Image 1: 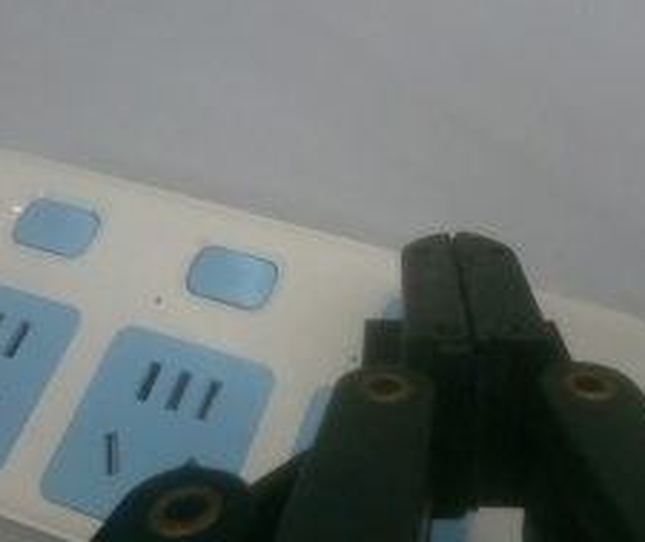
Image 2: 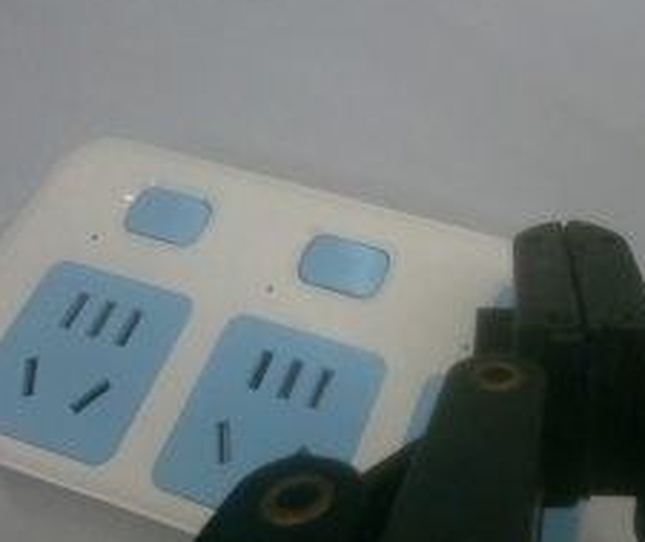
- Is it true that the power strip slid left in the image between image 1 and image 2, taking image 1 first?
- no
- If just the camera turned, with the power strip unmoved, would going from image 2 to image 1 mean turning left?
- no
